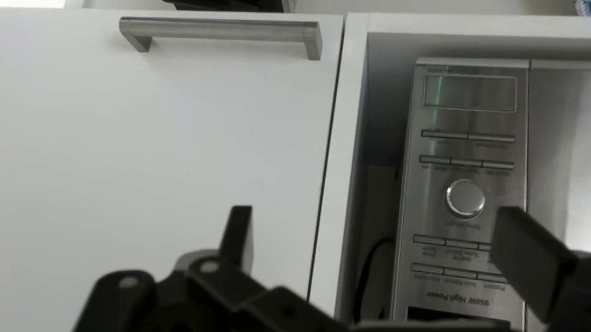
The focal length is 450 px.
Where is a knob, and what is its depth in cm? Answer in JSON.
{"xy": [465, 198], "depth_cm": 32.5}
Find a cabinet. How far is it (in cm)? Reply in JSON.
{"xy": [106, 147], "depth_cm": 38.2}
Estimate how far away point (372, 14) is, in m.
0.38
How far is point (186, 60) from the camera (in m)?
0.40
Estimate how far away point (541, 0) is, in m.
0.78
